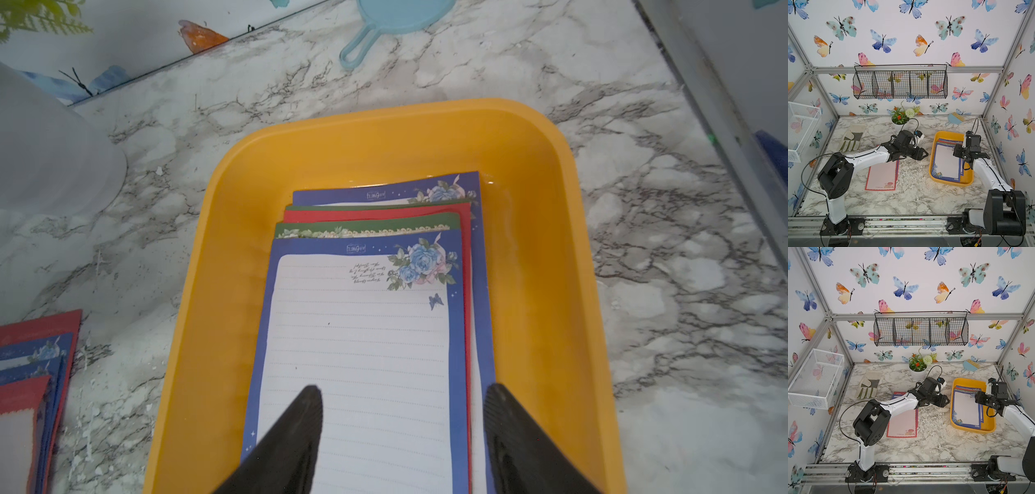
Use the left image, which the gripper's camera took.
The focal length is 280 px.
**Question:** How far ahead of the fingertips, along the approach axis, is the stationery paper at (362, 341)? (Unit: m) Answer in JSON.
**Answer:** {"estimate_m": 0.096}

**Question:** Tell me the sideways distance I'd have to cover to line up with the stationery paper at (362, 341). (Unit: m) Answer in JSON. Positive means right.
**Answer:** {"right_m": -0.027}

